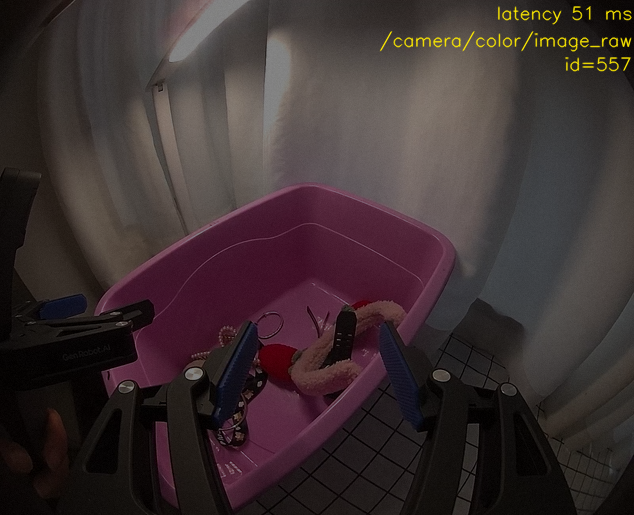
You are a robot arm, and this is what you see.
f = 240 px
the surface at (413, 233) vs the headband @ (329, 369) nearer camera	The headband @ (329, 369).
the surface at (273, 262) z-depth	39 centimetres.
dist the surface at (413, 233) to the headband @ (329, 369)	19 centimetres.
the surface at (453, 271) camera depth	25 centimetres.
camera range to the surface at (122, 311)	12 centimetres.
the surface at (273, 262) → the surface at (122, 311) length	28 centimetres.
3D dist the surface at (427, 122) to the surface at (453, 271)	17 centimetres.
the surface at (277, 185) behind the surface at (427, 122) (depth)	13 centimetres.
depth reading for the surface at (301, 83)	24 centimetres.
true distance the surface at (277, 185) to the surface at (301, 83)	16 centimetres.
